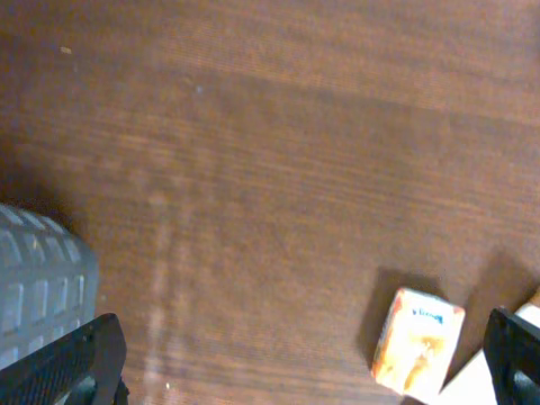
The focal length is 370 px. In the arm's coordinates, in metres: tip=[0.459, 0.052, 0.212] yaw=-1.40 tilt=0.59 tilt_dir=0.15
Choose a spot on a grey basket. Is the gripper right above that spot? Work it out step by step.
Grey basket: at (21, 268)
Where the gripper would land: (301, 278)
Error right in the image ~ -0.160 m
Error up in the image ~ 0.010 m
Image right, in the arm's axes = (cos(yaw), sin(yaw)) = (cos(-1.40), sin(-1.40)) = (0.170, -0.985)
Image up, in the arm's axes = (-sin(yaw), cos(yaw)) = (0.985, 0.170)
Move = error right * image right + error up * image up = -0.160 * (0.170, -0.985) + 0.010 * (0.985, 0.170) = (-0.017, 0.159) m
Goal = tip + move = (0.459, 0.052) + (-0.017, 0.159) = (0.442, 0.211) m
Distance to move = sqrt((-0.017)**2 + 0.159**2) = 0.160 m
Lined up (within 0.02 m)? 0.160 >= 0.02, so no
